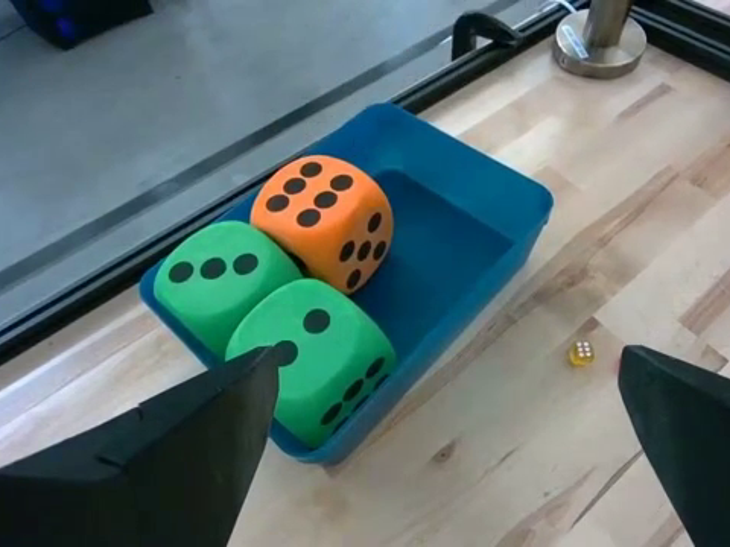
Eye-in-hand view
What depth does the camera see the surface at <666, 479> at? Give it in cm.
~8.6 centimeters
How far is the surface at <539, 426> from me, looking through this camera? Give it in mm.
~325 millimeters
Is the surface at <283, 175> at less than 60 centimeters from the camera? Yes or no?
Yes
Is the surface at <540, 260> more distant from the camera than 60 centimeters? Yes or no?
No
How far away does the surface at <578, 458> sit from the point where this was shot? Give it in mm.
~310 millimeters
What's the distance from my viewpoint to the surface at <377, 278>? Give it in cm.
~40.9 centimeters
